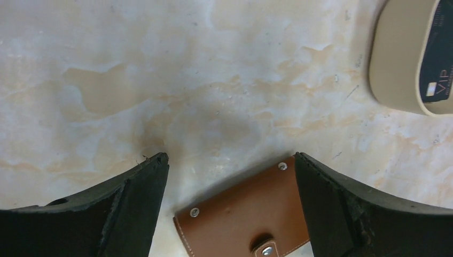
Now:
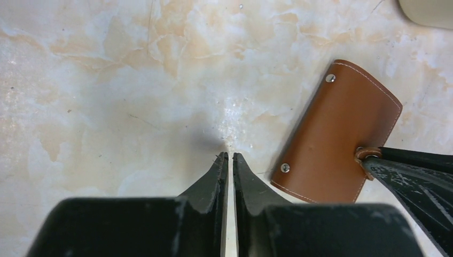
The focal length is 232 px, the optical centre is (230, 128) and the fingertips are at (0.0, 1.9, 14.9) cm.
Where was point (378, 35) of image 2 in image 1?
[351, 117]
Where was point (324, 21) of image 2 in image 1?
[298, 113]
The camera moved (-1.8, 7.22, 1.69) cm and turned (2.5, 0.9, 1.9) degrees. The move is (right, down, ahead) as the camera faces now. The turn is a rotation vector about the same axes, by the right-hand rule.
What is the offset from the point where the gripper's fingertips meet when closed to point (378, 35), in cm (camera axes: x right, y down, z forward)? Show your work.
In image 1: (351, 117)
Lens distortion: small
With the camera's turn undone = (351, 117) rotated by (-2.5, -0.9, -1.9) degrees = (346, 123)
Disparity in y = 123 - 35 = 88 px
Pixels from centre = 123 - 128 = -5 px
Depth = (focal length * move down - pixels from centre * move ahead) / disparity = (232 * 7.22 - (-5) * 1.69) / 88 = (1675.04 - (-8.45)) / 88 = 1683.49 / 88 = 19.1 cm
Right of the camera ~ 12.4 cm
Down from the camera ~ -7.8 cm
Offset = (right, down, depth) - fingertips = (12.4, -7.8, 19.1) - (0.0, 1.9, 14.9) = (12.4, -9.7, 4.2) cm
Between the fingers? no
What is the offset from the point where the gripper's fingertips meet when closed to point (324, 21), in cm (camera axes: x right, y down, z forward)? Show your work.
In image 1: (298, 113)
Lens distortion: small
With the camera's turn undone = (298, 113) rotated by (-2.5, -0.9, -1.9) degrees = (294, 121)
Disparity in y = 121 - 21 = 100 px
Pixels from centre = 121 - 128 = -7 px
Depth = (focal length * move down - pixels from centre * move ahead) / disparity = (232 * 7.22 - (-7) * 1.69) / 100 = (1675.04 - (-11.83)) / 100 = 1686.87 / 100 = 16.9 cm
Right of the camera ~ 7.0 cm
Down from the camera ~ -7.9 cm
Offset = (right, down, depth) - fingertips = (7.0, -7.9, 16.9) - (0.0, 1.9, 14.9) = (7.0, -9.8, 2.0) cm
Between the fingers? no
